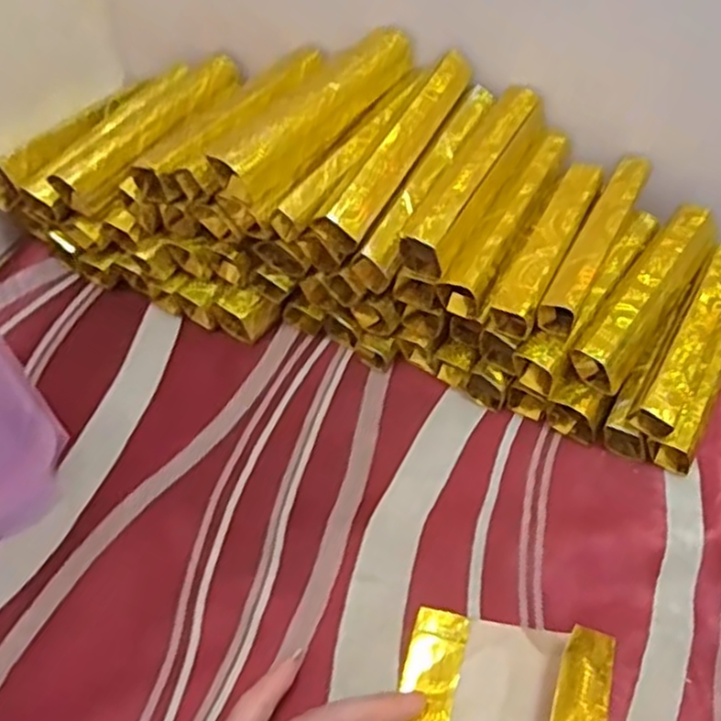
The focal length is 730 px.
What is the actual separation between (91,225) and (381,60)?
18.2 centimetres

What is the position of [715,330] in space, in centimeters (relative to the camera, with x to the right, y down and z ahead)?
(18.7, -1.6, 36.1)

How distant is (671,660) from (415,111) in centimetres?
29.6

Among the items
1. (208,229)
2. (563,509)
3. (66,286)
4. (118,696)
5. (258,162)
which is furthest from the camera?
(66,286)

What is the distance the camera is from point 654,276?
36.2cm

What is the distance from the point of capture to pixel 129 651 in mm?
314

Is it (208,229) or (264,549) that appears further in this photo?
(208,229)

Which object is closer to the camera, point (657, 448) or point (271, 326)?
point (657, 448)

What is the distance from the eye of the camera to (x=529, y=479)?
0.347 m

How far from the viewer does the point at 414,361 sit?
1.332 ft

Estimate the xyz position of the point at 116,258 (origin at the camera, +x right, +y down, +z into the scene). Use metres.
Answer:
(-0.133, -0.054, 0.452)

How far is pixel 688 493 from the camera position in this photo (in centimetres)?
33.1

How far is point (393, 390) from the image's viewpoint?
15.64 inches

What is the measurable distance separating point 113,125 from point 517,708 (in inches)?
14.99

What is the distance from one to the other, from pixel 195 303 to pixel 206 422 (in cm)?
7.5

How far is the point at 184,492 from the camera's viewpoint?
1.203 ft

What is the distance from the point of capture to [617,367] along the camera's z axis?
0.341 metres

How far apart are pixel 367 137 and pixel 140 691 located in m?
0.283

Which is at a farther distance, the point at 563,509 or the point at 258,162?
the point at 258,162

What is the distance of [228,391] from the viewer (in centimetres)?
40.5

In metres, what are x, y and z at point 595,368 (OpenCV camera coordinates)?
(0.116, 0.004, 0.347)

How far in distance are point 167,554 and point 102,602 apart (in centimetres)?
3.2

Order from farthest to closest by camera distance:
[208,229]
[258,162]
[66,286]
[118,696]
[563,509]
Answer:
[66,286], [208,229], [258,162], [563,509], [118,696]
